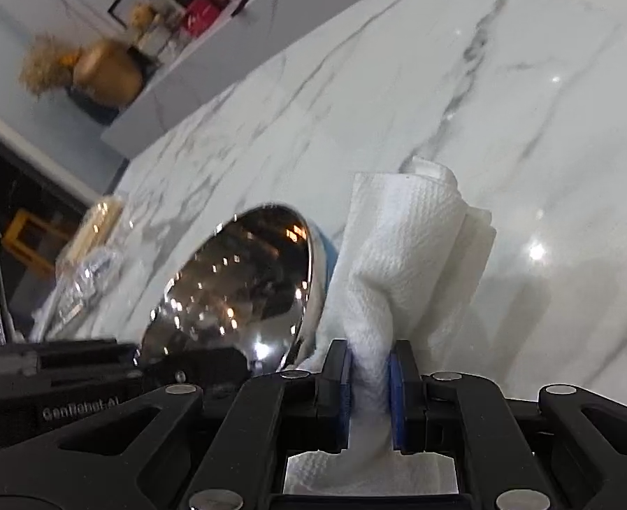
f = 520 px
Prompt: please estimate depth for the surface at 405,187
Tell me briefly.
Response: The surface at 405,187 lies at roughly 13.8 cm from the camera.

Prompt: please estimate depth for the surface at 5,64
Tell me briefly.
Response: The surface at 5,64 lies at roughly 230.7 cm from the camera.

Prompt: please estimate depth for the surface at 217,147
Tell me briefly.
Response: The surface at 217,147 lies at roughly 59.0 cm from the camera.

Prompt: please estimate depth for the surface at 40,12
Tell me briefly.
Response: The surface at 40,12 lies at roughly 219.9 cm from the camera.

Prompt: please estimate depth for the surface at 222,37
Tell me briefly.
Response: The surface at 222,37 lies at roughly 176.4 cm from the camera.

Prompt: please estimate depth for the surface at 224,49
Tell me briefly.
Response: The surface at 224,49 lies at roughly 180.9 cm from the camera.

